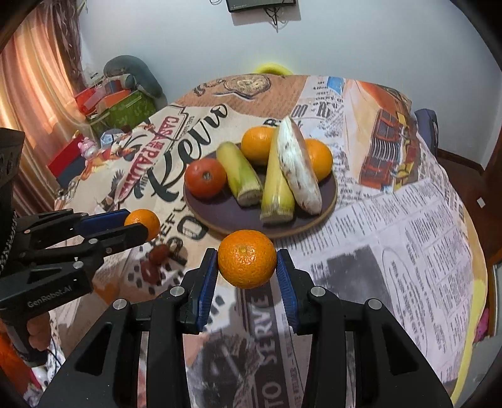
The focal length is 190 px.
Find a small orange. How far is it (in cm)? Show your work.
Position in the image: (246, 254)
Edges: (217, 259), (276, 259)
Size in the image = 276 - 217 = 59 px
Actual size ~ 3.4 cm
Distance from the camera = focal length * actual size / size in the image = 190 * 3.4 / 59 = 10.9 cm
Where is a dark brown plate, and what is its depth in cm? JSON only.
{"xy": [220, 213], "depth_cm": 21.8}
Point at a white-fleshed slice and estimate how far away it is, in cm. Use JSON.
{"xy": [295, 163], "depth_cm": 16.4}
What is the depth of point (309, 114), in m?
0.351
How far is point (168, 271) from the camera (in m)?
0.193
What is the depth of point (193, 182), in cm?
20.9
